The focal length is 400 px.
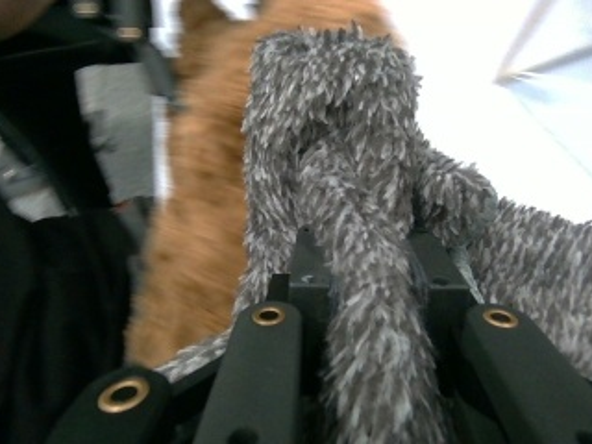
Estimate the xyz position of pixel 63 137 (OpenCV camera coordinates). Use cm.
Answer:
(-27.5, -10.0, 49.4)

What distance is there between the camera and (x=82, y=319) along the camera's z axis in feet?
1.051

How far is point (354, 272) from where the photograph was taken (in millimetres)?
78

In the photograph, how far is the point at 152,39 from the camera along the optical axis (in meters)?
0.211

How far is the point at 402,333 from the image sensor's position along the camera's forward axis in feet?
0.227

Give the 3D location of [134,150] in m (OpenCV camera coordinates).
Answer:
(-0.535, -0.237, 1.369)

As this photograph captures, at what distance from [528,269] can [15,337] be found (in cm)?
31.5

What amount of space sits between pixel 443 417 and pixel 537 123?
313 mm

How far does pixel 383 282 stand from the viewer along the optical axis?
0.248 feet

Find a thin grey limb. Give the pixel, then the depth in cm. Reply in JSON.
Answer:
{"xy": [365, 269], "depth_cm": 7.8}

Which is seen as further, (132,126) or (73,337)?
(132,126)

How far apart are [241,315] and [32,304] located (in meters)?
0.296

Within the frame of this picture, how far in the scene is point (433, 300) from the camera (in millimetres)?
75

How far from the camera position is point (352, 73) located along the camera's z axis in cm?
9.9

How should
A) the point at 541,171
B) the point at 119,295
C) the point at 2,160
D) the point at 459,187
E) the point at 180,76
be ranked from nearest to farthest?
the point at 459,187 < the point at 180,76 < the point at 541,171 < the point at 119,295 < the point at 2,160

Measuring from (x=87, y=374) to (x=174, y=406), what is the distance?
28.7 cm

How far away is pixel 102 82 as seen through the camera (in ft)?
5.321

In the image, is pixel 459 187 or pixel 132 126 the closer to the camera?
pixel 459 187
